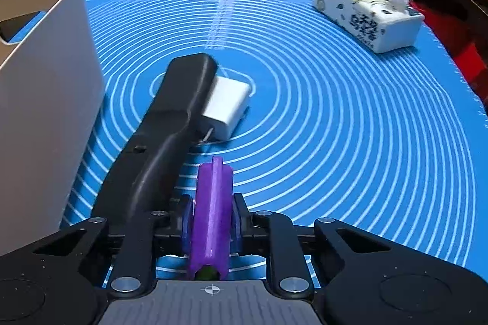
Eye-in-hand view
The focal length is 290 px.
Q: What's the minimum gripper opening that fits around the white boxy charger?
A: It's about 1.2 in across.
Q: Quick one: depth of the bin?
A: Maybe 4.2 in.
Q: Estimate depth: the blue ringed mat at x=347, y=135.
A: About 8.5 in from the camera.
